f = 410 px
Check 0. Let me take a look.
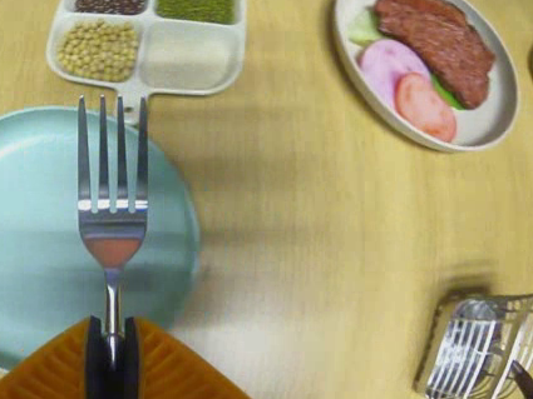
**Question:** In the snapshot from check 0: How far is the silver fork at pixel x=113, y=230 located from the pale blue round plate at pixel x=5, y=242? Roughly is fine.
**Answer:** 7 inches

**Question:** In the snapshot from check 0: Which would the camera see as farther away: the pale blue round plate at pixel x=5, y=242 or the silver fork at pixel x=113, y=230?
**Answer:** The pale blue round plate

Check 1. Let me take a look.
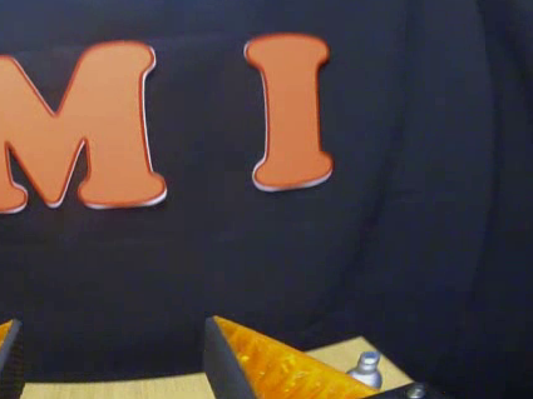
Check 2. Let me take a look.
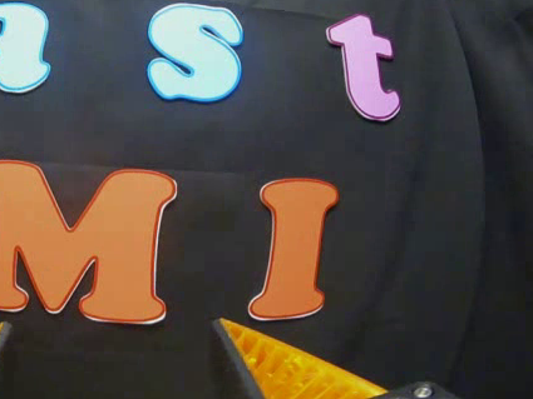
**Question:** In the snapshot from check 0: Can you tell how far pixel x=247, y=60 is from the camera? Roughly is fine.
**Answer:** 13 inches

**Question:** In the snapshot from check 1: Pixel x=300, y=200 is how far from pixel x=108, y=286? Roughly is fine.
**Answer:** 16 inches

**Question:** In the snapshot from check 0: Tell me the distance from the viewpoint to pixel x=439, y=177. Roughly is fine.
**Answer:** 14 inches

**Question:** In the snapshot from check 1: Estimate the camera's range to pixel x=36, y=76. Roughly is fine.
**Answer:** 22 inches

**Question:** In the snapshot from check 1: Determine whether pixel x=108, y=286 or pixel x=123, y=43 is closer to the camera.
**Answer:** Pixel x=123, y=43

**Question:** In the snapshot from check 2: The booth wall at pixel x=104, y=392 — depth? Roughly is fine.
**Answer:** 25 inches

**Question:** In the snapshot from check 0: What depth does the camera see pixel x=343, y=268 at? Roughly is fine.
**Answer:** 12 inches

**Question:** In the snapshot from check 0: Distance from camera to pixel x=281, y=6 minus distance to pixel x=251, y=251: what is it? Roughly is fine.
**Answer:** 2 inches

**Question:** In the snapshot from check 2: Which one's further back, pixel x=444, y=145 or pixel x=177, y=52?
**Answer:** Pixel x=444, y=145

